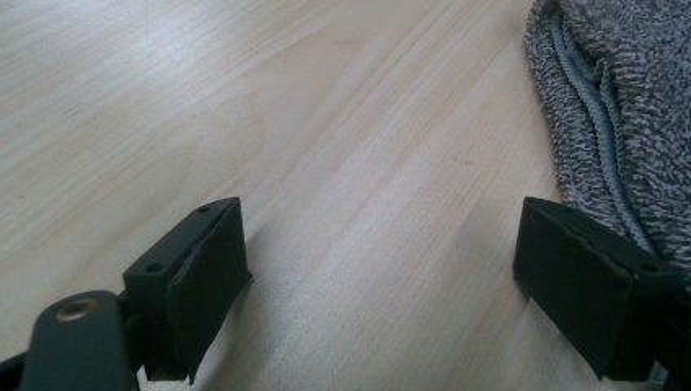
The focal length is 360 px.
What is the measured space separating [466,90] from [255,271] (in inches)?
4.08

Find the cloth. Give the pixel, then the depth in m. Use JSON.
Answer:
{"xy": [628, 106], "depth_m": 0.103}

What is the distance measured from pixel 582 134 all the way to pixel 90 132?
170 millimetres

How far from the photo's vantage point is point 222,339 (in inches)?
3.71

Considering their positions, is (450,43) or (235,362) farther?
(450,43)

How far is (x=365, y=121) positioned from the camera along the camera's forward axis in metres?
0.131

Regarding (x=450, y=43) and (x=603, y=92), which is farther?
(x=450, y=43)

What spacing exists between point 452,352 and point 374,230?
0.131 feet

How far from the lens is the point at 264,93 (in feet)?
0.449

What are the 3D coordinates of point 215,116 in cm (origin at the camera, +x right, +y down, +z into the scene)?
(-4.8, -3.0, 13.1)

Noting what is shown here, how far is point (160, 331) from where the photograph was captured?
0.060 meters

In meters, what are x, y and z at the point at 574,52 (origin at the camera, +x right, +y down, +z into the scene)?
(0.083, -0.052, 0.128)

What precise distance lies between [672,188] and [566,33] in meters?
0.070

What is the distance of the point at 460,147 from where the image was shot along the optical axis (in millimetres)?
125

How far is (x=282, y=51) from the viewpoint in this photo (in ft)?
0.491

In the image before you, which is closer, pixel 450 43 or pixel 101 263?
pixel 101 263

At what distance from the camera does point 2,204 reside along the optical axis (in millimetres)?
113

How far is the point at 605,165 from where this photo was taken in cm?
10.7
